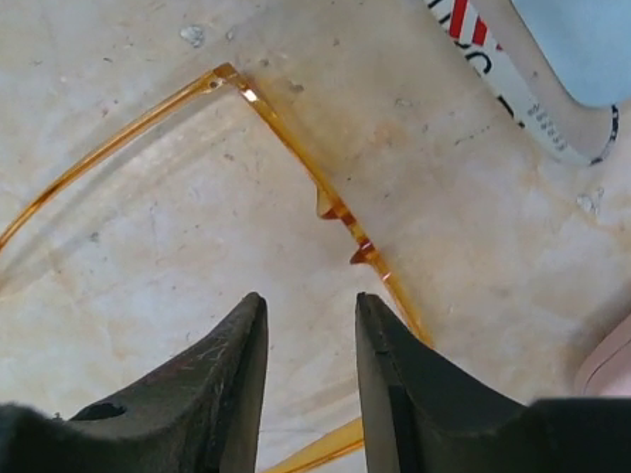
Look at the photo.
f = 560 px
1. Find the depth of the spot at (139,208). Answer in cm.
22.5 cm
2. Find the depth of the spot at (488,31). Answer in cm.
16.1 cm
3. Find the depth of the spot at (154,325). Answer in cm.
23.6 cm
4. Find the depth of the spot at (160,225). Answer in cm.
22.7 cm
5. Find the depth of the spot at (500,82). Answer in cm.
16.9 cm
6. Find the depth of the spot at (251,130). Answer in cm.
21.8 cm
